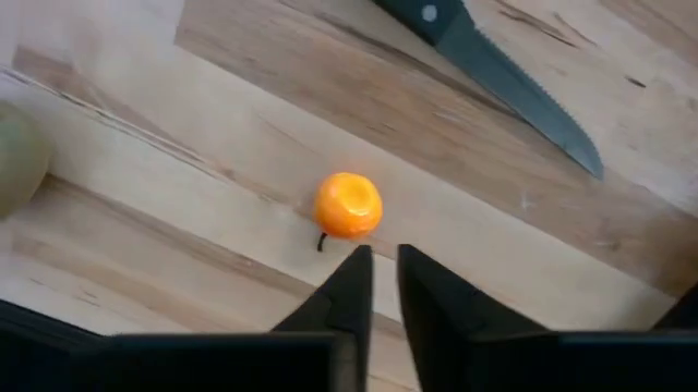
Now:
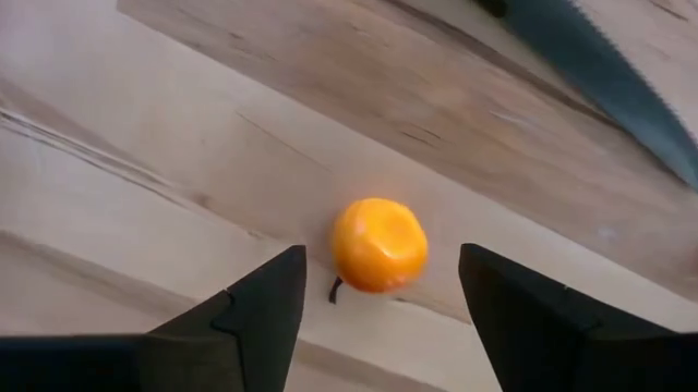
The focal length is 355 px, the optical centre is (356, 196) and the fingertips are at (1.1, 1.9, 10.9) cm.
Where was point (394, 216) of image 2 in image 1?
[357, 185]
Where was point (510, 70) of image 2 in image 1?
[446, 82]
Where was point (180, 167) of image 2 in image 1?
[214, 149]
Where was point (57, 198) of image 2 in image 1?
[132, 171]
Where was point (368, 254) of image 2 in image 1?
[338, 211]
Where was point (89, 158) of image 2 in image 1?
[154, 143]
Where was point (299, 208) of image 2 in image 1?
[295, 180]
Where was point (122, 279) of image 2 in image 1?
[173, 229]
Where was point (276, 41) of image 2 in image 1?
[277, 62]
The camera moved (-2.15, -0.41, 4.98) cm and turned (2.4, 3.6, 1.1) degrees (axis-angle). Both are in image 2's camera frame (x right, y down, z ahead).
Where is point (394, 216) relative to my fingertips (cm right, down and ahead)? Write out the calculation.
In image 1: (357, 185)
Lens distortion: small
Without the rotation = (357, 185) rotated by (-2.4, -3.6, -1.1) degrees = (335, 200)
Parallax in x = 335 − 394 = -59 px
Pixels from centre = 335 − 356 = -21 px
Depth = (focal length × move right − pixels from centre × move ahead) ÷ parallax = (355 × (-2.15) − (-21) × 4.98) ÷ (-59) = (-763.25 − (-104.58)) ÷ (-59) = -658.67 ÷ (-59) = 11.2 cm
Right of the camera = (x − centre x) × depth ÷ focal length = (394 − 356) × 11.2 ÷ 355 = 1.2 cm
Down from the camera = (y − centre y) × depth ÷ focal length = (216 − 196) × 11.2 ÷ 355 = 0.6 cm
Offset = (right, down, depth) − fingertips = (1.2, 0.6, 11.2) − (1.1, 1.9, 10.9) = (0.1, -1.3, 0.3) cm
Between the fingers? maybe
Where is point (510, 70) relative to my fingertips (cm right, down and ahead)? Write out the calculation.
In image 1: (446, 82)
Lens distortion: small
Without the rotation = (446, 82) rotated by (-2.4, -3.6, -1.1) degrees = (420, 98)
Parallax in x = 420 − 510 = -90 px
Pixels from centre = 420 − 356 = 64 px
Depth = (focal length × move right − pixels from centre × move ahead) ÷ parallax = (355 × (-2.15) − 64 × 4.98) ÷ (-90) = (-763.25 − 318.72) ÷ (-90) = -1081.97 ÷ (-90) = 12.0 cm
Right of the camera = (x − centre x) × depth ÷ focal length = (510 − 356) × 12.0 ÷ 355 = 5.2 cm
Down from the camera = (y − centre y) × depth ÷ focal length = (70 − 196) × 12.0 ÷ 355 = -4.3 cm
Offset = (right, down, depth) − fingertips = (5.2, -4.3, 12.0) − (1.1, 1.9, 10.9) = (4.1, -6.2, 1.1) cm
Between the fingers? no
